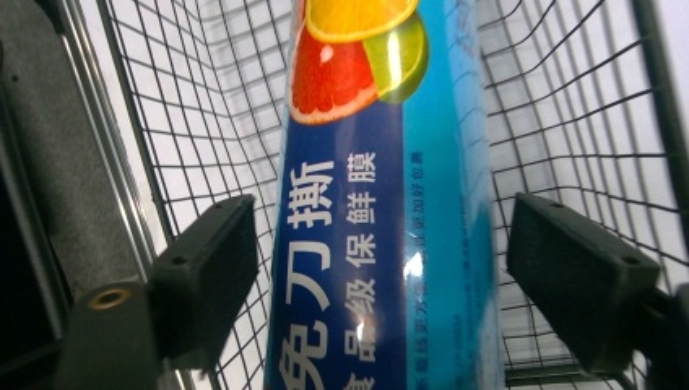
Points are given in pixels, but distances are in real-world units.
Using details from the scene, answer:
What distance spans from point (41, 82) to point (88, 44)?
8.21 inches

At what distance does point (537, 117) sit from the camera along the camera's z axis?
0.155 m

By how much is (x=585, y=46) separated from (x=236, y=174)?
0.174m

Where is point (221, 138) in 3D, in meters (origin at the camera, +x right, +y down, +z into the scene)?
(-0.066, -0.030, 0.189)

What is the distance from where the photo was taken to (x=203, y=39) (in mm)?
191

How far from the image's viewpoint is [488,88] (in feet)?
0.520

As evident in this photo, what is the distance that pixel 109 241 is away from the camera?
1.038 metres

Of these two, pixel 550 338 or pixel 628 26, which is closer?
pixel 628 26

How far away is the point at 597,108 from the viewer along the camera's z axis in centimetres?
14.9

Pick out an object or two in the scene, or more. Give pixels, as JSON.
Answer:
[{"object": "blue cling-film box", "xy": [382, 202]}]

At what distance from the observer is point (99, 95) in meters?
0.982

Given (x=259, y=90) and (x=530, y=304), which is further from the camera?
(x=259, y=90)

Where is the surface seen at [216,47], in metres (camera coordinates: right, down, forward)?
(-0.069, -0.080, 0.190)

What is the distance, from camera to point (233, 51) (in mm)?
188

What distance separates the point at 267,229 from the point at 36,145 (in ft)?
4.154

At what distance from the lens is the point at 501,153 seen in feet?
0.526

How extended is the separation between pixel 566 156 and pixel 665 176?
0.125 ft

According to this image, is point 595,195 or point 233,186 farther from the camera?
point 233,186
